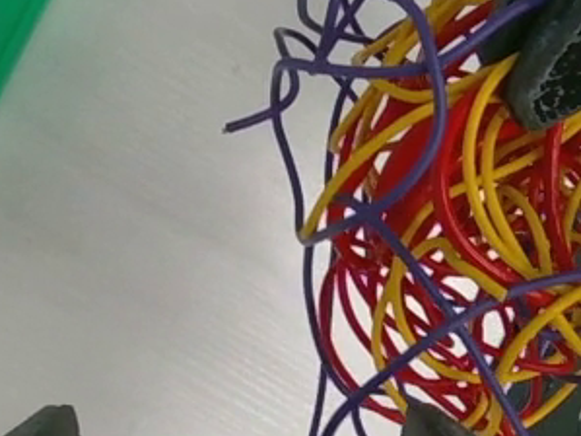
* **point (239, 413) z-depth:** 317 mm
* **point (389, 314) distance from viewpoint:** 166 mm
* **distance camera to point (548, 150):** 150 mm
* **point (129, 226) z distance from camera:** 311 mm
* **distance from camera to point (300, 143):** 334 mm
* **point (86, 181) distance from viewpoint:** 308 mm
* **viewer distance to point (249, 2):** 333 mm
